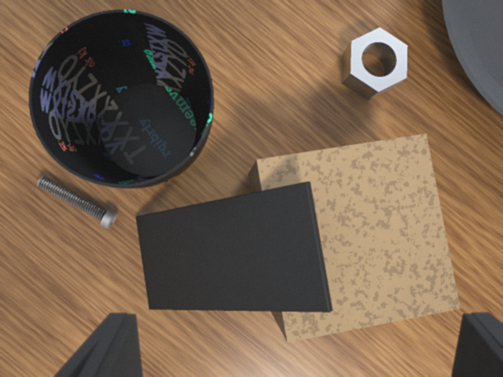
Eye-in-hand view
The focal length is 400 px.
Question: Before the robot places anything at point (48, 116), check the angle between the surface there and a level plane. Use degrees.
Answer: 87 degrees

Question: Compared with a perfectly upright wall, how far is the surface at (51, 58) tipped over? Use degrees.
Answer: 1 degree

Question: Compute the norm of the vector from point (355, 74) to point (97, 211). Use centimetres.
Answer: 19.1 cm

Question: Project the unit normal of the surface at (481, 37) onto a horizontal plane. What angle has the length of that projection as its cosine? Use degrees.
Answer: 90 degrees

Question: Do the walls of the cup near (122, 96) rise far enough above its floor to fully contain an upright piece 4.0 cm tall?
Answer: yes

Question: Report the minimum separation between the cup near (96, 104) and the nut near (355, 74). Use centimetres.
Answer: 9.8 cm

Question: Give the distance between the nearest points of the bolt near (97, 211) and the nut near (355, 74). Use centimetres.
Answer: 17.8 cm

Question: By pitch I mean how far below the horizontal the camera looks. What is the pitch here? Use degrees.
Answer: 84 degrees

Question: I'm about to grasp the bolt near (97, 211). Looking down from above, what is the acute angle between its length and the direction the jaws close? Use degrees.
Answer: 29 degrees

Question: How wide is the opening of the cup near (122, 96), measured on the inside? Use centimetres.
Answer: 8.7 cm

